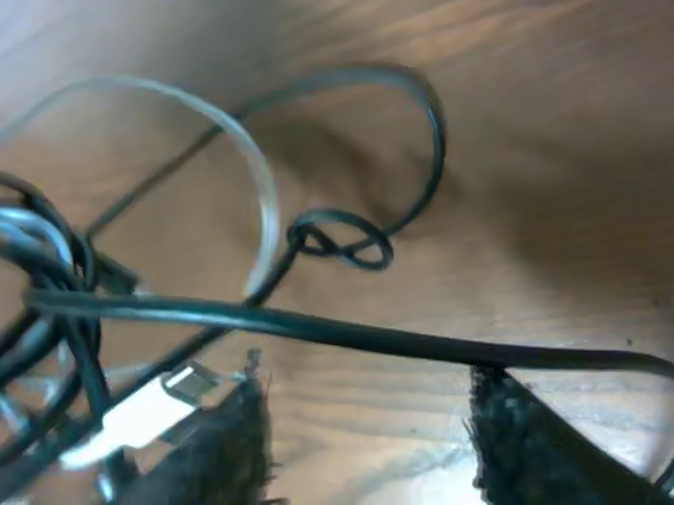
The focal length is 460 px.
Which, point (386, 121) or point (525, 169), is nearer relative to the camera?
point (525, 169)

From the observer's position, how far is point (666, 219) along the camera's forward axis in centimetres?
16.1

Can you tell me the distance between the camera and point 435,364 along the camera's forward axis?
0.201 metres

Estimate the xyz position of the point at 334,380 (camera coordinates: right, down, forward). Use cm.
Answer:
(-0.1, 6.4, 22.9)

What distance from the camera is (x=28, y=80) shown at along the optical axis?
479mm

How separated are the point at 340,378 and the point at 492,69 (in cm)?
16.4

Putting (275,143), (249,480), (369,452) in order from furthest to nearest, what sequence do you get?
(275,143), (369,452), (249,480)

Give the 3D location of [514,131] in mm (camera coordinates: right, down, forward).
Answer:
(78, -54, 197)

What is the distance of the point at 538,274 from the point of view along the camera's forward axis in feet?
0.601

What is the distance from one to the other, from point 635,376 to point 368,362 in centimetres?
11.1

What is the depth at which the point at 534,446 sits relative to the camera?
6.5 cm

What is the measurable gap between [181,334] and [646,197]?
26.2 cm

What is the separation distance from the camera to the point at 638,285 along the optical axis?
164mm

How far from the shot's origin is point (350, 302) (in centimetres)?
23.1

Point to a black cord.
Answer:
(374, 337)

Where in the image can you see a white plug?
(150, 411)

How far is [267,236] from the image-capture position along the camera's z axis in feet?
0.853

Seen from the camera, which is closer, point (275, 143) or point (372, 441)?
point (372, 441)

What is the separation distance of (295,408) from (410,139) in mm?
150
